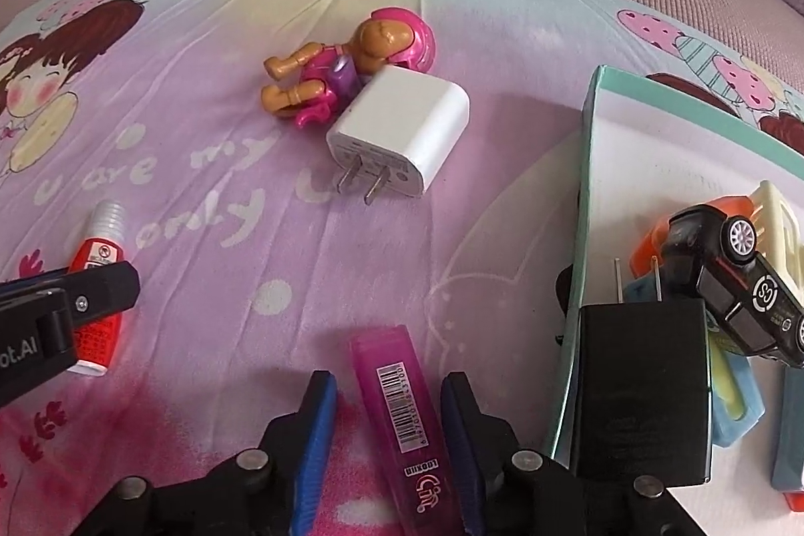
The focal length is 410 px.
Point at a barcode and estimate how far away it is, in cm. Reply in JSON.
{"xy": [411, 438], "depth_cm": 11.3}
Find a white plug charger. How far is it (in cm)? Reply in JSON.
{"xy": [400, 132], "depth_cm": 14.1}
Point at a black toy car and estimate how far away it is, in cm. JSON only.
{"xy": [738, 286], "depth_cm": 8.4}
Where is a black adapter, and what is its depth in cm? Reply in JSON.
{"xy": [641, 392], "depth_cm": 8.8}
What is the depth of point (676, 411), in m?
0.081
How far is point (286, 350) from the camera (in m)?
0.133
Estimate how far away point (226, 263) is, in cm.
14.8
